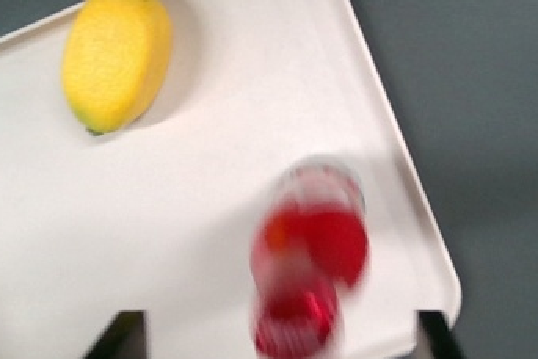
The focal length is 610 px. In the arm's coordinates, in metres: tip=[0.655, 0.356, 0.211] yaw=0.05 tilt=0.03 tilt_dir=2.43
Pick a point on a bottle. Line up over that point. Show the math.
Bottle: pixel (305, 281)
Spot straight below the gripper: (297, 208)
Offset right in the picture ≈ 0.005 m
Offset up in the picture ≈ -0.011 m
Picture right, in the arm's axes = (cos(yaw), sin(yaw)) = (cos(0.05), sin(0.05)) = (0.999, 0.050)
Picture up, in the arm's axes = (-sin(yaw), cos(yaw)) = (-0.050, 0.999)
Move = offset right × picture right + offset up × picture up = 0.005 × (0.999, 0.050) + (-0.011) × (-0.050, 0.999) = (0.006, -0.011) m
New position = tip + move = (0.655, 0.356) + (0.006, -0.011) = (0.661, 0.345) m
Distance to move = √(0.006² + (-0.011)²) = 0.013 m
Lined up already (within 0.02 m)? 0.013 < 0.02, so yes
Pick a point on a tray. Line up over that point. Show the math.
Tray: pixel (8, 251)
Spot straight below the gripper: (297, 208)
Offset right in the picture ≈ -0.182 m
Offset up in the picture ≈ -0.042 m
Picture right, in the arm's axes = (cos(yaw), sin(yaw)) = (cos(0.05), sin(0.05)) = (0.999, 0.050)
Picture up, in the arm's axes = (-sin(yaw), cos(yaw)) = (-0.050, 0.999)
Move = offset right × picture right + offset up × picture up = -0.182 × (0.999, 0.050) + (-0.042) × (-0.050, 0.999) = (-0.180, -0.051) m
New position = tip + move = (0.655, 0.356) + (-0.180, -0.051) = (0.475, 0.305) m
Distance to move = √((-0.180)² + (-0.051)²) = 0.187 m
Lined up already (within 0.02 m)? 0.187 ≥ 0.02, so no
